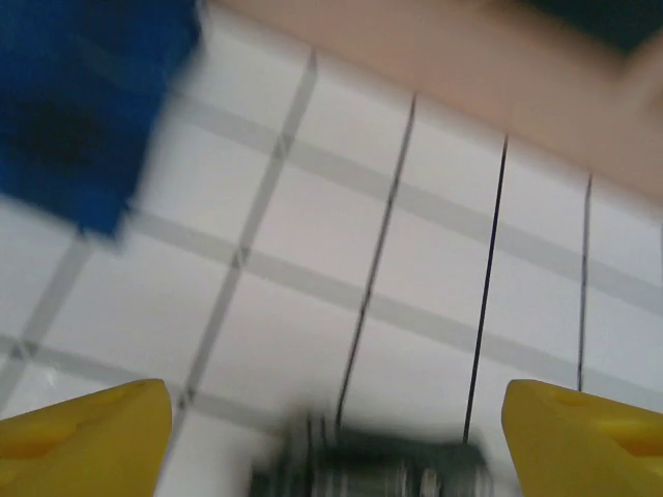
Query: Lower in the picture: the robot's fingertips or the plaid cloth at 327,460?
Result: the plaid cloth at 327,460
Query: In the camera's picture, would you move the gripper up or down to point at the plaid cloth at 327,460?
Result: down
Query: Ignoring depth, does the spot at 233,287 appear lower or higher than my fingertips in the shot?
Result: higher
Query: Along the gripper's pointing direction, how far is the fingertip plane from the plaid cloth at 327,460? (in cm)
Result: about 9.7cm
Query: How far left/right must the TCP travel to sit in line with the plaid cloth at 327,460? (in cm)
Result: 0.3cm left
